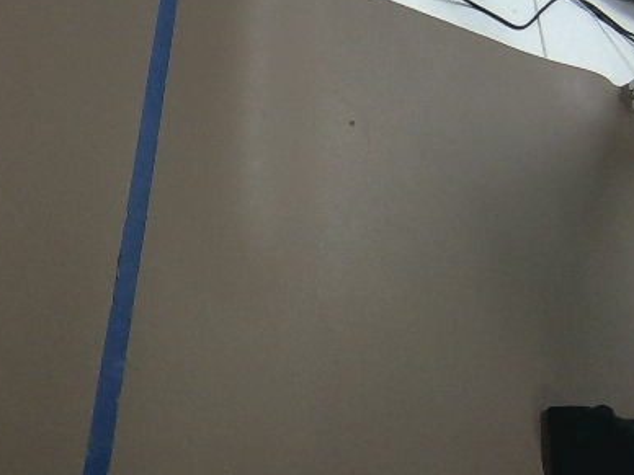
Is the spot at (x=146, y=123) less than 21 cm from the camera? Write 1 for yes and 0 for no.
0
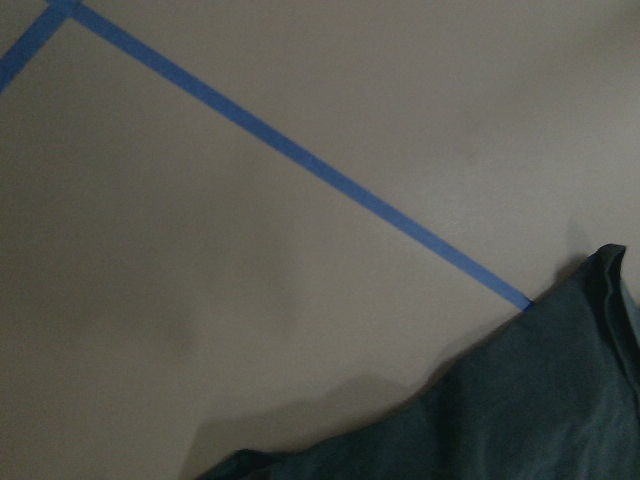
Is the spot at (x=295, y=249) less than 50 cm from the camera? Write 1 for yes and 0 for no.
1
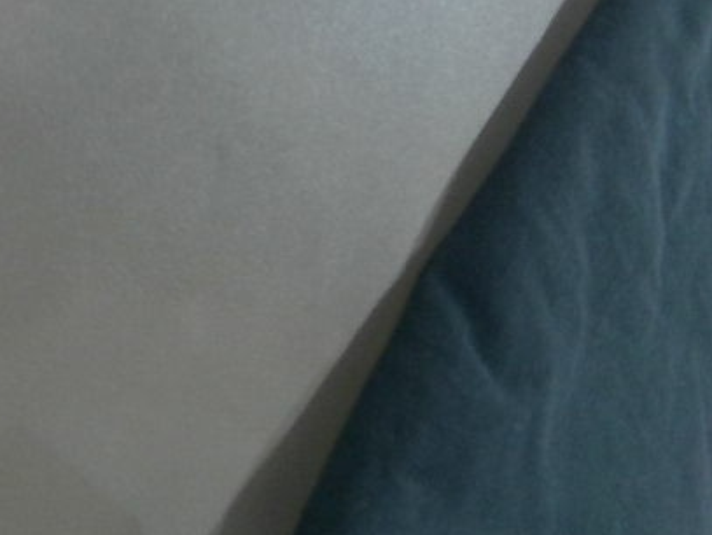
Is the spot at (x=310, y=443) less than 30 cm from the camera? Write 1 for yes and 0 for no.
1
